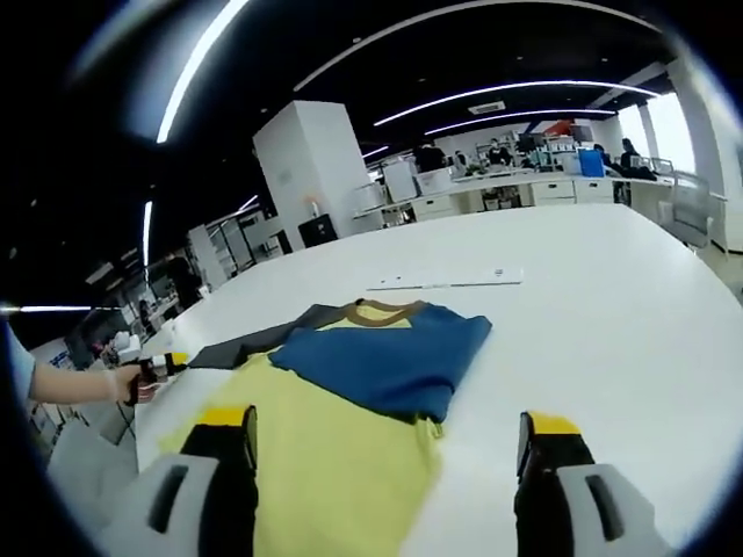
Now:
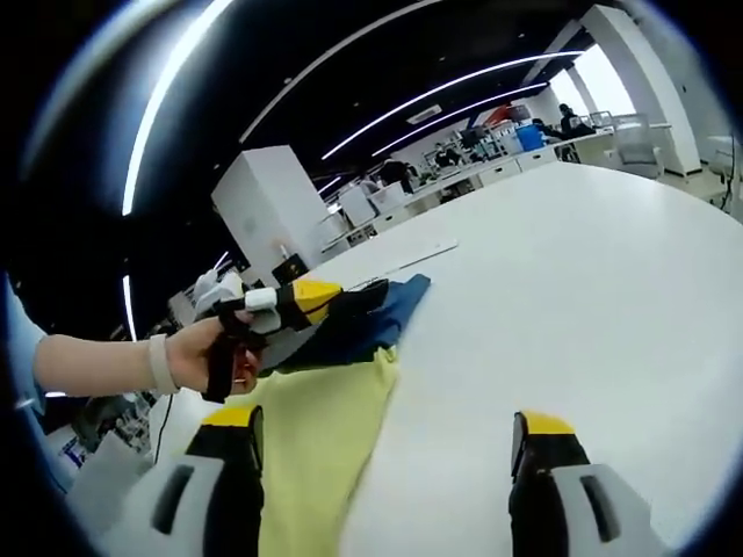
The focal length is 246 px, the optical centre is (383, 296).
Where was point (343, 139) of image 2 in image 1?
[399, 111]
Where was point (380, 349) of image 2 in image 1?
[429, 420]
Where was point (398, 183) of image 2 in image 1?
[447, 170]
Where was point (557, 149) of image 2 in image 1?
[613, 182]
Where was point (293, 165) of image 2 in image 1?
[343, 125]
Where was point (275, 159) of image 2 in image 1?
[326, 115]
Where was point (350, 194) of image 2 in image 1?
[395, 167]
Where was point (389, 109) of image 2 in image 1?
[452, 93]
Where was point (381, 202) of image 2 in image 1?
[426, 184]
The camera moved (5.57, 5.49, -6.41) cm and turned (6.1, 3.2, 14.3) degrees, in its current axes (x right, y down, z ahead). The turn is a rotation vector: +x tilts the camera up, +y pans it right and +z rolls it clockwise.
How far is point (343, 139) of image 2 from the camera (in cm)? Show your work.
In image 1: (399, 111)
Lens distortion: too large to triangulate
Estimated depth: about 409.4 cm
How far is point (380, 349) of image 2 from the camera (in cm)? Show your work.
In image 1: (429, 420)
Lens distortion: too large to triangulate
Estimated depth: about 23.1 cm
